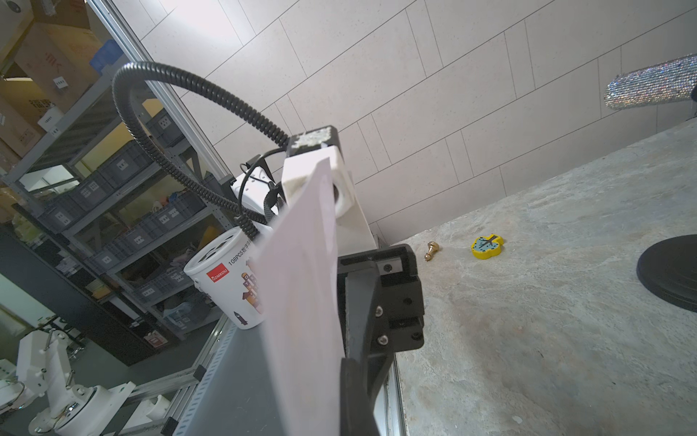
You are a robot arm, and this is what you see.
<question>Depth reading at the point at (306, 164) in centimeters?</question>
<answer>The depth is 12.8 cm.</answer>
<question>Quick one: depth of the point at (323, 21) in centimeters?</question>
<answer>52.1 cm or so.</answer>
<question>How far does the point at (601, 378) lie from the point of view of this shot in centimeters?</question>
<answer>Its depth is about 26.7 cm.</answer>
